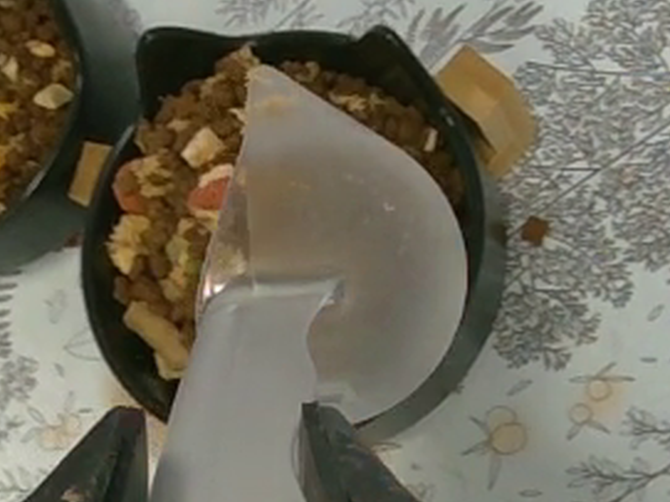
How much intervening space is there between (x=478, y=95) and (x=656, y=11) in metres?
0.079

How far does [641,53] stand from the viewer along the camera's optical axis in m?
0.352

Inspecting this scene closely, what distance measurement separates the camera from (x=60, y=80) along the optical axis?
0.385m

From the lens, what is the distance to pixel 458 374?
1.075 feet

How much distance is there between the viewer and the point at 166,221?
329mm

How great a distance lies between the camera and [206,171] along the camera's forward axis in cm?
31.9

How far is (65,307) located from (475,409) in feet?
0.523

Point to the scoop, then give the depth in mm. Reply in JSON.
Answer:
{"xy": [335, 238], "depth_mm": 189}

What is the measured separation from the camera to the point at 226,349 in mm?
162

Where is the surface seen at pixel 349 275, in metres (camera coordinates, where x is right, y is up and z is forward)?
(0.002, -0.004, 0.187)

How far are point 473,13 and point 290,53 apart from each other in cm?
7.4

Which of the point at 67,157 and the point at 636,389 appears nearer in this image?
the point at 636,389

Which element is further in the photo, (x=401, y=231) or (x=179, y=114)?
(x=179, y=114)

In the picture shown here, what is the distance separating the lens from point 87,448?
125 millimetres

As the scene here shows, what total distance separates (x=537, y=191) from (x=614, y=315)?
4.7 centimetres

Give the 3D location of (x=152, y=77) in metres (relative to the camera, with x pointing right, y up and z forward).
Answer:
(-0.057, 0.053, 0.329)

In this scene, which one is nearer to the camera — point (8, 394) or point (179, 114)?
point (179, 114)

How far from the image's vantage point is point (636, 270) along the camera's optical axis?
335mm
